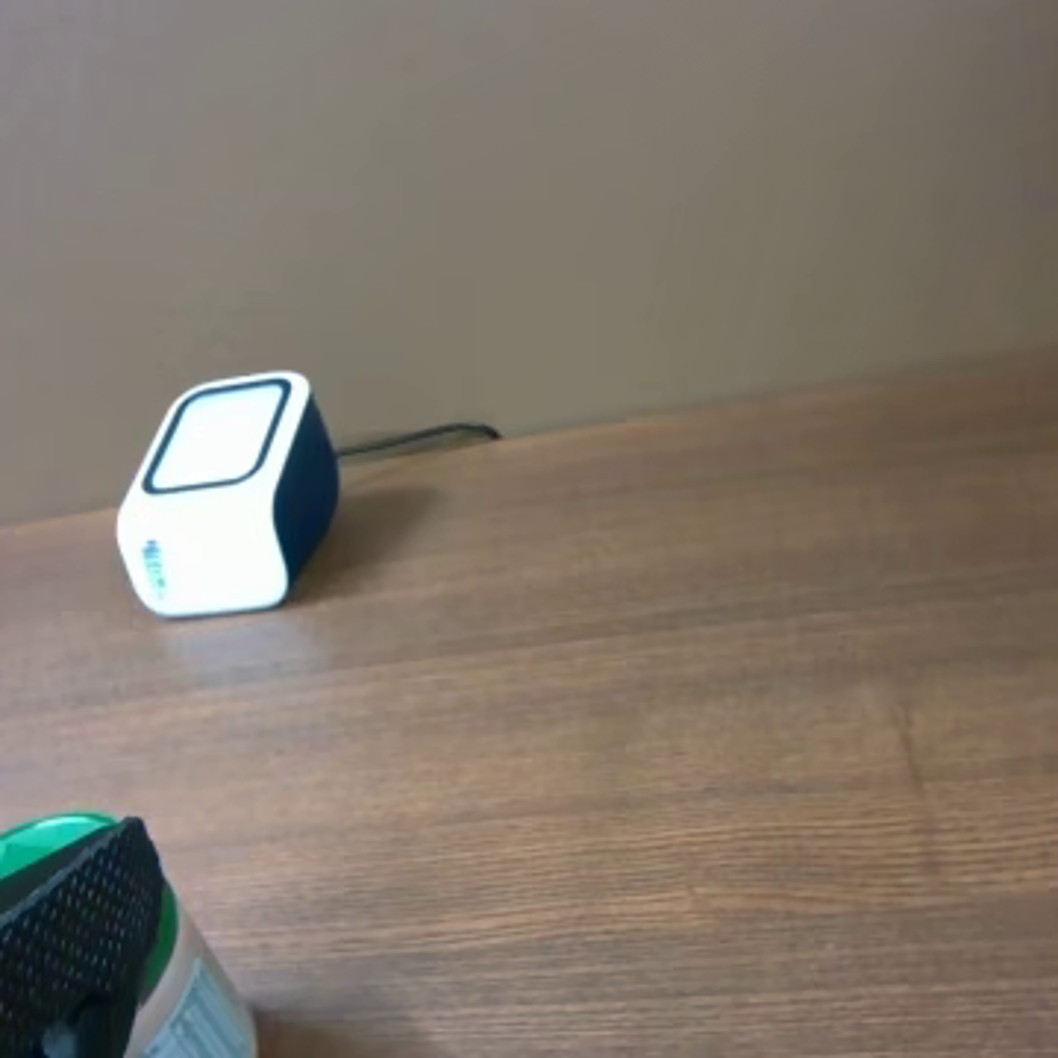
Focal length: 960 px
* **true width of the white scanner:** 11 cm.
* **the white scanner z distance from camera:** 48 cm.
